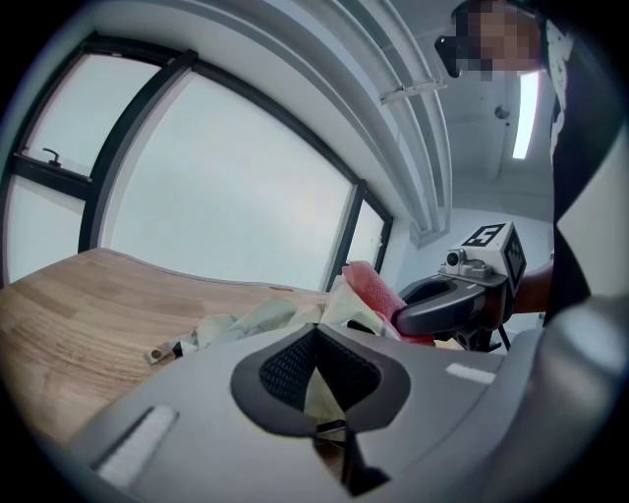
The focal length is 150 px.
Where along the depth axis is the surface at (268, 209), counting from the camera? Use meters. About 0.924 meters from the camera.
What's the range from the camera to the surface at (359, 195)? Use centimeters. Approximately 135.2 centimeters.
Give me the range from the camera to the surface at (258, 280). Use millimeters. It's roughly 968 millimeters from the lens.
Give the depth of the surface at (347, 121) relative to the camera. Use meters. I'd say 0.741 meters.
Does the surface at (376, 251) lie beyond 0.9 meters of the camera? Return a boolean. True
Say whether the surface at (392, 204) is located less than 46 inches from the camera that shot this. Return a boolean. False
